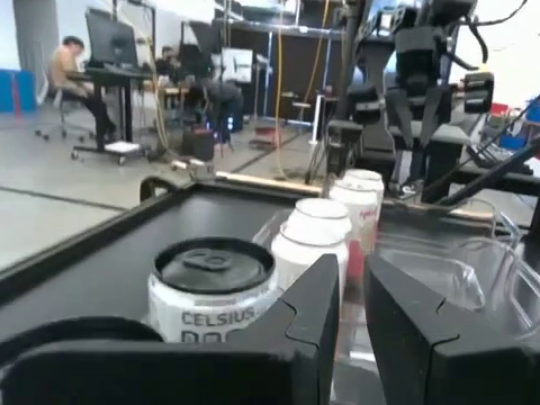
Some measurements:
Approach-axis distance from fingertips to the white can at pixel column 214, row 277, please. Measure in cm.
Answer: 4.3
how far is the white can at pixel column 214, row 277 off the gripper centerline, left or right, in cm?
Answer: 5.8 left
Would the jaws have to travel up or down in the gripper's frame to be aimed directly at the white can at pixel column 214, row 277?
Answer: down
